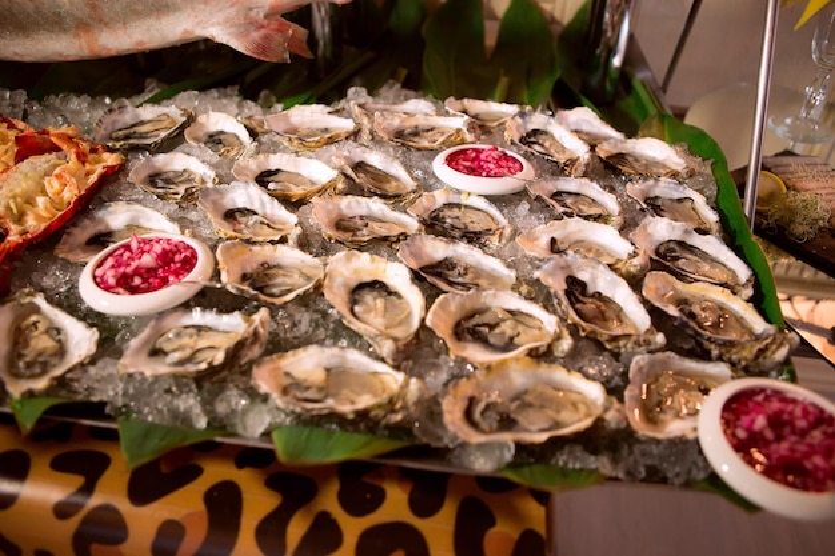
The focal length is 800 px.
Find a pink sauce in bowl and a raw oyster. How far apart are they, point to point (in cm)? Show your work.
Pink sauce in bowl: at (146, 274), depth ≈ 51.4 cm
Raw oyster: at (335, 383), depth ≈ 46.9 cm
Gap in the image plane ≈ 14.1 cm
Depth gap = 51.4 - 46.9 = 4.5 cm
Straight-line distance = √(gap in the image plane² + depth gap²) = √(14.1² + 4.5²) = 14.8 cm
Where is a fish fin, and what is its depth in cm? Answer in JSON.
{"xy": [267, 40], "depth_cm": 66.0}
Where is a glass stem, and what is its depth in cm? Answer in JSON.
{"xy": [815, 95], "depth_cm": 83.7}
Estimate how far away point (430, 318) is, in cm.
48.6
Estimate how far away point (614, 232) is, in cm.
57.0
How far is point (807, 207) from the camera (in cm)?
66.3
